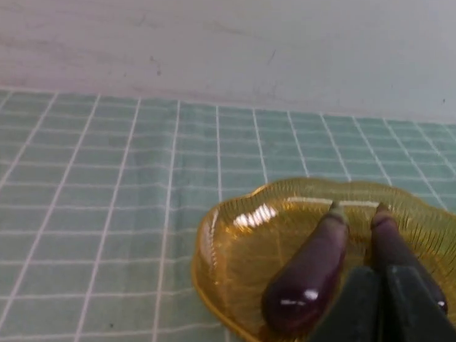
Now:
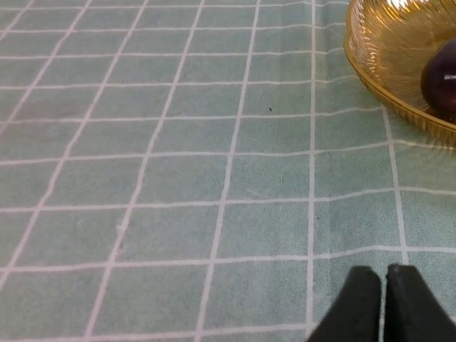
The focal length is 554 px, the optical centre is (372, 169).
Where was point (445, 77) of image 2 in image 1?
[282, 302]
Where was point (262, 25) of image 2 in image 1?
[114, 229]
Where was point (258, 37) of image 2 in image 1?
[108, 243]
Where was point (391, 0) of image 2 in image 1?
[241, 215]
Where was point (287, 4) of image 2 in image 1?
[141, 207]
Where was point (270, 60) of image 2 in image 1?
[117, 269]
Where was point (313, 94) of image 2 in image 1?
[157, 307]
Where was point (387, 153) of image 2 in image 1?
out of view
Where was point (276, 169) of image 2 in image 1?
out of view
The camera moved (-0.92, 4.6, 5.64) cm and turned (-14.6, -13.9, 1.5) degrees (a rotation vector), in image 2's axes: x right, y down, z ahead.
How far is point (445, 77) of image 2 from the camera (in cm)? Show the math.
Match in image 1: (282, 302)
Lens distortion: small
Without the rotation = (282, 302) rotated by (14.6, 13.9, -1.5) degrees = (420, 158)
Shift in y = 158 - 77 = 81 px
Pixels from centre = 158 - 169 = -11 px
Depth = (focal length × move down - pixels from centre × move ahead) / shift = (554 × 4.6 - (-11) × 5.64) / 81 = (2548.4 - (-62.04)) / 81 = 2610.44 / 81 = 32.2 cm
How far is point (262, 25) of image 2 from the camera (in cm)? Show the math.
Match in image 1: (114, 229)
Lens distortion: small
Without the rotation = (114, 229) rotated by (14.6, 13.9, -1.5) degrees = (263, 92)
Shift in y = 92 - 25 = 67 px
Pixels from centre = 92 - 169 = -77 px
Depth = (focal length × move down - pixels from centre × move ahead) / shift = (554 × 4.6 - (-77) × 5.64) / 67 = (2548.4 - (-434.28)) / 67 = 2982.68 / 67 = 44.5 cm
